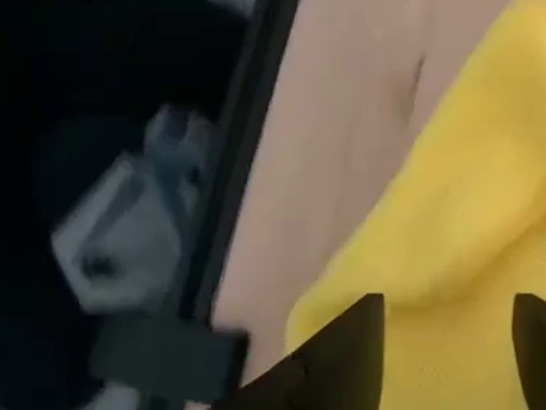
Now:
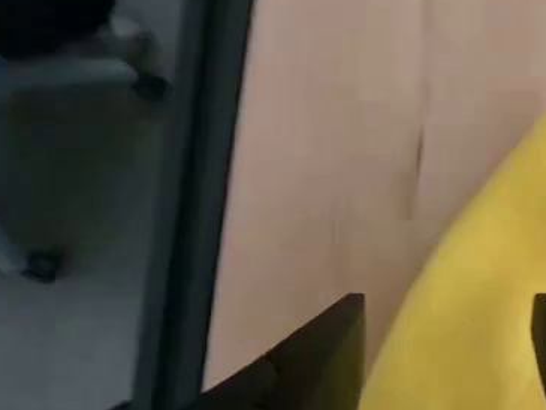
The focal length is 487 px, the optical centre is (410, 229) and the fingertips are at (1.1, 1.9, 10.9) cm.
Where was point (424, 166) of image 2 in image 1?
[419, 87]
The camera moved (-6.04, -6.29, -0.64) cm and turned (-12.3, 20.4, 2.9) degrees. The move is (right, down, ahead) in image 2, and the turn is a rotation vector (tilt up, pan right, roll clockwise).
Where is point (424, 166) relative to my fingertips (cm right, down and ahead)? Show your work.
In image 1: (419, 87)
Lens distortion: small
With the camera's turn undone = (419, 87) rotated by (12.3, -20.4, -2.9) degrees = (219, -47)
Parallax in y = -47 - 166 = -213 px
Pixels from centre = -47 - 229 = -276 px
Depth = (focal length · move down - pixels from centre · move ahead) / parallax = (487 · (-6.29) - (-276) · (-0.64)) / (-213) = (-3063.23 - 176.64) / (-213) = -3239.87 / (-213) = 15.2 cm
Right of the camera = (x - centre x) · depth / focal length = (424 - 410) · 15.2 / 487 = 0.4 cm
Down from the camera = (y - centre y) · depth / focal length = (166 - 229) · 15.2 / 487 = -2.0 cm
From the fingertips = (right, down, depth) - fingertips = (0.4, -2.0, 15.2) - (1.1, 1.9, 10.9) = (-0.7, -3.9, 4.3) cm
Between the fingers? no
